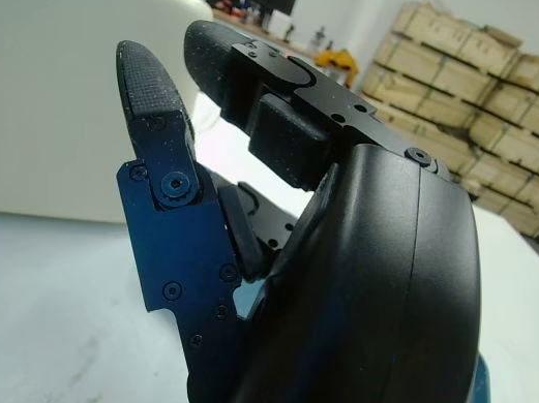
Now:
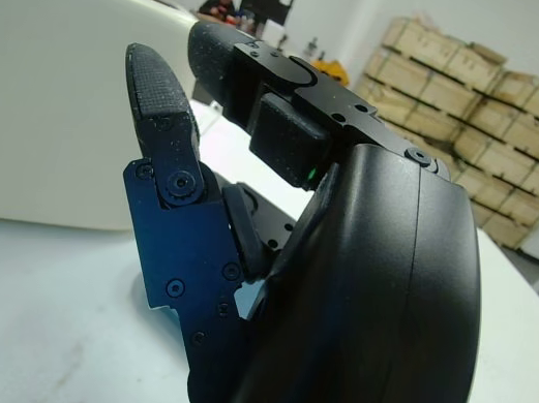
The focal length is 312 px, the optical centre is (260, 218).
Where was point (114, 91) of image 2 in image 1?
hidden
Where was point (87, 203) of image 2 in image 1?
[98, 196]
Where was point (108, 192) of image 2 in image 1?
hidden
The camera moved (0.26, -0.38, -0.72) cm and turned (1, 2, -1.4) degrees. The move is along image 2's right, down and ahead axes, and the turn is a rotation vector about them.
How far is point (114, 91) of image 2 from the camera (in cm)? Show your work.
Same point in image 1: hidden, so can't triangulate
Estimated depth ≈ 18.3 cm
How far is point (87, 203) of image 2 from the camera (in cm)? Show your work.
Same point in image 1: (98, 196)
Lens distortion: small
With the camera's turn undone = (98, 196) rotated by (-1, -2, 1.4) degrees = (85, 197)
Shift in y = 197 - 203 = -6 px, too small to triangulate
Estimated depth ≈ 22.0 cm
